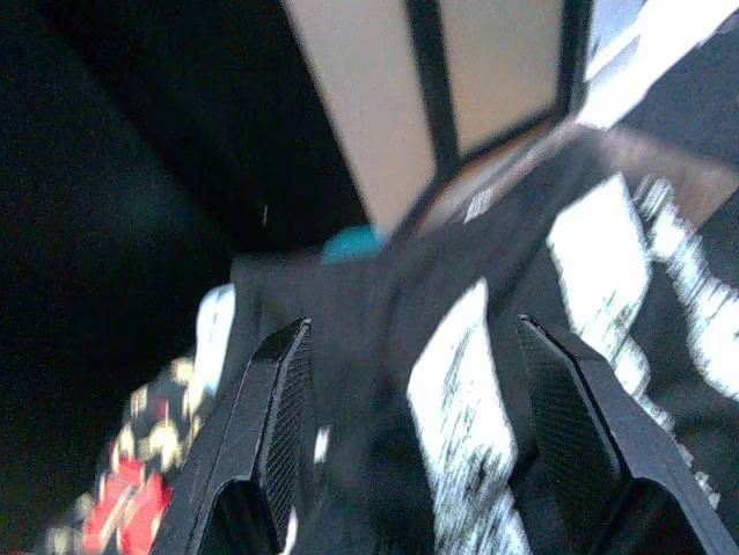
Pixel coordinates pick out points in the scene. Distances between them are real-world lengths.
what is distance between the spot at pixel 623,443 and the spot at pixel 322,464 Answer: 11.9 cm
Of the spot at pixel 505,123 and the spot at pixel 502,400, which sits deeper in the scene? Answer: the spot at pixel 505,123
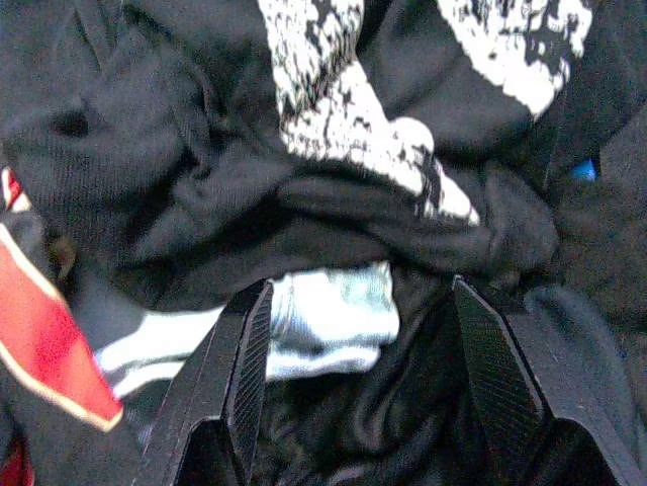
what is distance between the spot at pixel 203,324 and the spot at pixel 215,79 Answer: 7.7 cm
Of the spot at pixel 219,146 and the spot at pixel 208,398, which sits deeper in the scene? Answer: the spot at pixel 219,146
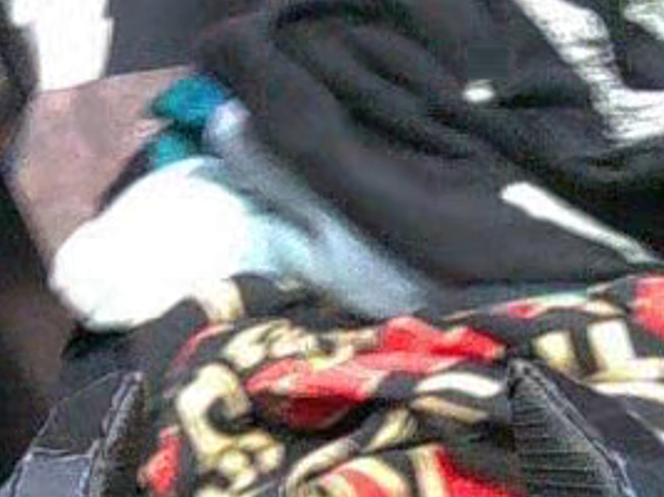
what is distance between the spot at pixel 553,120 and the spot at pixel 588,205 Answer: 3.0 cm
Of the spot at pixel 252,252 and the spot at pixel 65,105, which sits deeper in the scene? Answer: the spot at pixel 65,105
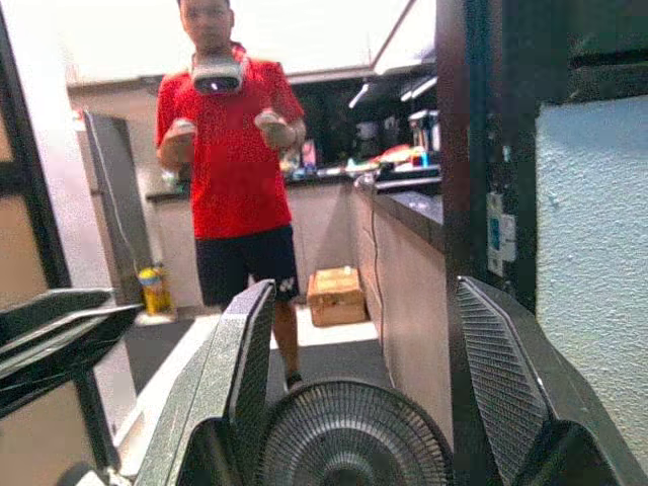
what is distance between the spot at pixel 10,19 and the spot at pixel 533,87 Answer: 126.4 cm
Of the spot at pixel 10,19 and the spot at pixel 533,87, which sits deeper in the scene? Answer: the spot at pixel 10,19
